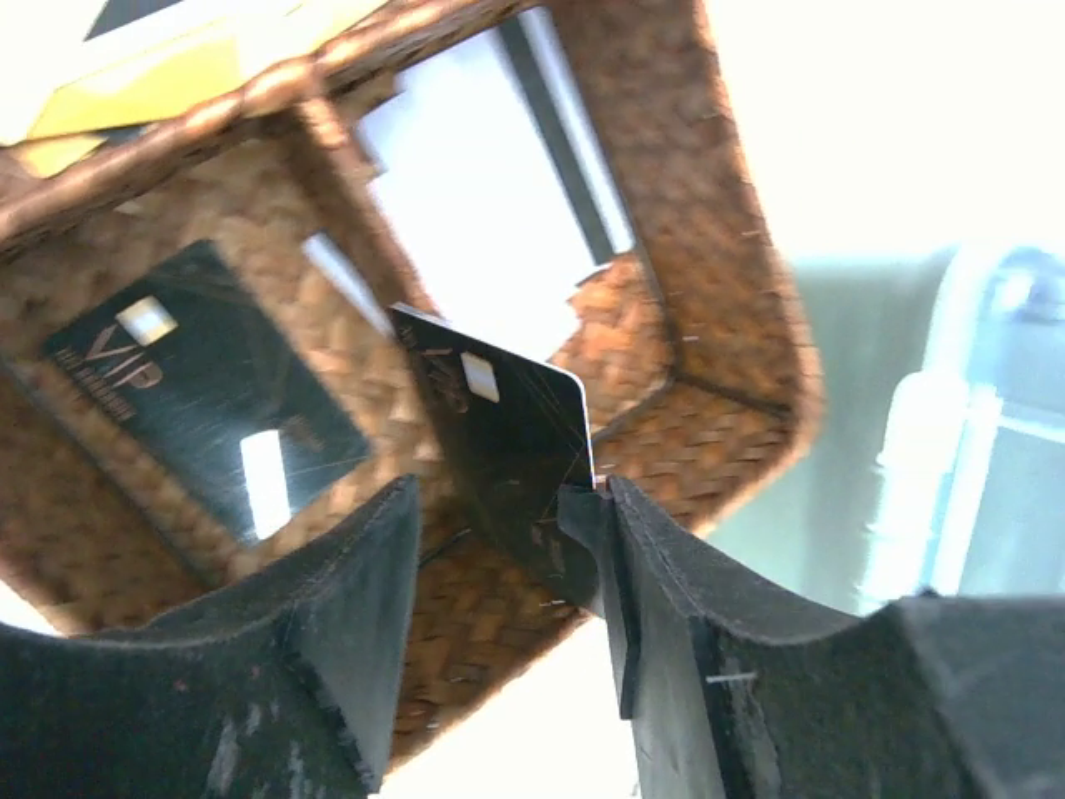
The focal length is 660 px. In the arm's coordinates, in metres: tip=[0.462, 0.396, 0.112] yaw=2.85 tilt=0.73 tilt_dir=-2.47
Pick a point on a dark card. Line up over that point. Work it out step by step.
Dark card: at (178, 357)
Going straight down, the gripper lands at: (405, 396)
Offset right in the image ≈ -0.066 m
Offset up in the image ≈ 0.022 m
Image right, in the arm's axes = (cos(yaw), sin(yaw)) = (cos(2.85), sin(2.85)) = (-0.958, 0.287)
Image up, in the arm's axes = (-sin(yaw), cos(yaw)) = (-0.287, -0.958)
Move = offset right × image right + offset up × image up = -0.066 × (-0.958, 0.287) + 0.022 × (-0.287, -0.958) = (0.057, -0.040) m
Target = tip + move = (0.462, 0.396) + (0.057, -0.040) = (0.519, 0.356) m
Distance to move = √(0.057² + (-0.040)²) = 0.070 m
Lined up already (within 0.02 m)? 0.070 ≥ 0.02, so no
